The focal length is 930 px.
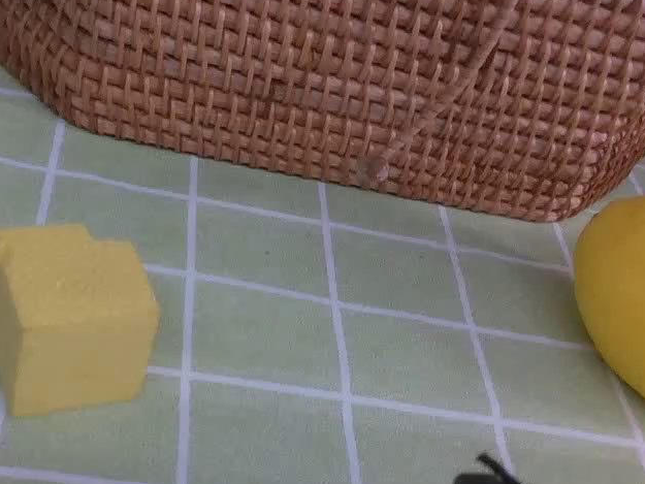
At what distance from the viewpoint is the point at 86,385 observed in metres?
0.228

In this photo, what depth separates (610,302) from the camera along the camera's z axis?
0.295 metres

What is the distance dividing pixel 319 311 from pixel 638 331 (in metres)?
0.096

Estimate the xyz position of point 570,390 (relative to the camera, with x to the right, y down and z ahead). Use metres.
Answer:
(0.082, 0.050, 0.317)

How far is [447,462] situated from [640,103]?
136 mm

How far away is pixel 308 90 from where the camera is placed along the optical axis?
0.309m

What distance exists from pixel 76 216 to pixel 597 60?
16.9cm

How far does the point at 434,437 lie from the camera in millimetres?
276

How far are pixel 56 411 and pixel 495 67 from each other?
173mm

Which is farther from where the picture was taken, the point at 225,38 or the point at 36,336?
the point at 225,38

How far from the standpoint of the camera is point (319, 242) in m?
0.326

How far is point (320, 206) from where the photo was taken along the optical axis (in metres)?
0.341

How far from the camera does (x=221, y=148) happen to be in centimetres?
32.8

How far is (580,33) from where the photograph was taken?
0.297 meters

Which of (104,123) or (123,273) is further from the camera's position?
(104,123)

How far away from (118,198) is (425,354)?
0.369ft

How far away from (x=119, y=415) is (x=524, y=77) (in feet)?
0.546

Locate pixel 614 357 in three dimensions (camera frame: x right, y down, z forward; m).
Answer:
(0.092, 0.037, 0.305)

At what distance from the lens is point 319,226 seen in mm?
333

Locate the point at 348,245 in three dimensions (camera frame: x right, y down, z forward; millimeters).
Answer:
(9, 1, 331)

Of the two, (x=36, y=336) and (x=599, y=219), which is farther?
(x=599, y=219)
